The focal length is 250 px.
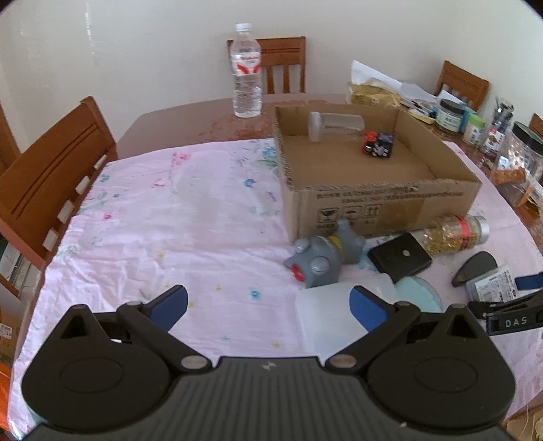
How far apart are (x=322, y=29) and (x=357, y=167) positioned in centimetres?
112.9

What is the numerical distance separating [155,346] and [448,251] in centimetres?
29.8

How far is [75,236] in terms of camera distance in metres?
0.293

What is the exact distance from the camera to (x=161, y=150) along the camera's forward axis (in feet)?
1.428

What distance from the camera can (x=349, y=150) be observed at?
39.2 centimetres

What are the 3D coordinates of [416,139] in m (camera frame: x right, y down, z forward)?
(0.256, -0.154, 0.369)

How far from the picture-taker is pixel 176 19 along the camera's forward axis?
0.853m

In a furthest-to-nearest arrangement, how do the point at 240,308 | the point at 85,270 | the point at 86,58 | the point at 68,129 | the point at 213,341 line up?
the point at 86,58 → the point at 68,129 → the point at 85,270 → the point at 240,308 → the point at 213,341

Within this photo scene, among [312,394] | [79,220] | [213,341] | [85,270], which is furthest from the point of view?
[79,220]

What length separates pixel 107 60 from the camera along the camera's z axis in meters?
0.912

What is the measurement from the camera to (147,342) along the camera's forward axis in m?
0.067

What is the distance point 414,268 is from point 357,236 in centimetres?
8.0

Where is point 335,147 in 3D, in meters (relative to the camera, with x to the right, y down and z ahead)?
(0.111, -0.136, 0.399)

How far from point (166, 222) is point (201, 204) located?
5.2 centimetres

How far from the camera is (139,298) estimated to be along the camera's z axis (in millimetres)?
229

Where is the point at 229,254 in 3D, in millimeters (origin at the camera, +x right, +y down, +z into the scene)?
(-43, 29, 269)

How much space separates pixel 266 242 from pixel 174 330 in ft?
0.447

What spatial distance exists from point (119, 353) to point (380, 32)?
1583 millimetres

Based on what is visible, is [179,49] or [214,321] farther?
[179,49]

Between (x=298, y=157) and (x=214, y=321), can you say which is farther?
(x=298, y=157)

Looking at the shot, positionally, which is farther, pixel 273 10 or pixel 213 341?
pixel 273 10

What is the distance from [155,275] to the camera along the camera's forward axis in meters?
0.251

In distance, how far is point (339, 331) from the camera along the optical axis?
0.171 m
